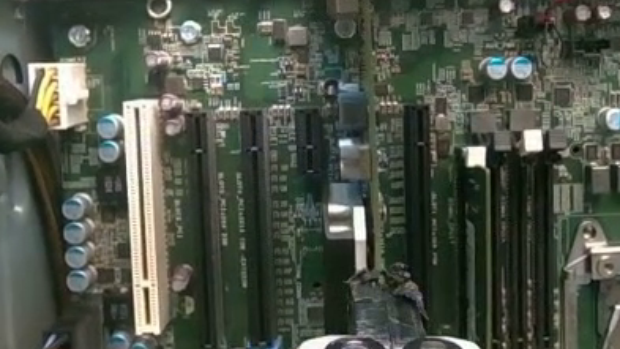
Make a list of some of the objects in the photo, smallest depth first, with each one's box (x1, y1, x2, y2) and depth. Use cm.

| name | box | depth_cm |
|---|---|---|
| white expansion slot | [123, 99, 170, 335] | 22.6 |
| blue silver capacitor | [96, 114, 125, 141] | 22.9 |
| blue silver capacitor | [98, 141, 123, 164] | 22.9 |
| blue silver capacitor | [63, 218, 95, 245] | 23.0 |
| blue silver capacitor | [66, 265, 96, 294] | 23.0 |
| blue silver capacitor | [62, 193, 95, 221] | 23.1 |
| blue silver capacitor | [65, 242, 95, 270] | 23.1 |
| black memory slot | [402, 104, 434, 300] | 23.3 |
| black memory slot | [240, 111, 276, 344] | 23.4 |
| black memory slot | [293, 109, 328, 178] | 23.5 |
| black memory slot | [530, 153, 557, 349] | 24.1 |

